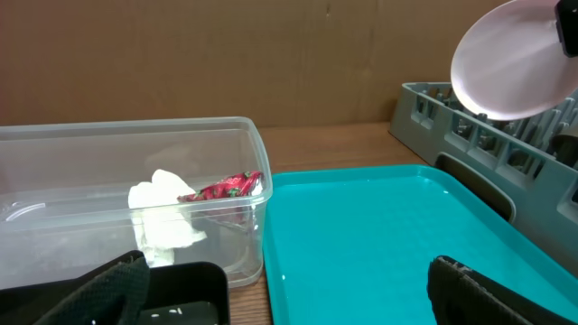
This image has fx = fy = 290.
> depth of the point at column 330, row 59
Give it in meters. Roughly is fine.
0.58 m
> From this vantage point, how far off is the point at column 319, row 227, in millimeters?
360 mm
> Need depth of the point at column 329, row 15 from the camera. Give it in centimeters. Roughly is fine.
54 cm
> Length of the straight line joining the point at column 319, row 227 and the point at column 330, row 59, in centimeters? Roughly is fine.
37 cm
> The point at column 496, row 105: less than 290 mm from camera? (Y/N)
N
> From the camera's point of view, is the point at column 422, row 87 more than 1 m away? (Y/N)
N
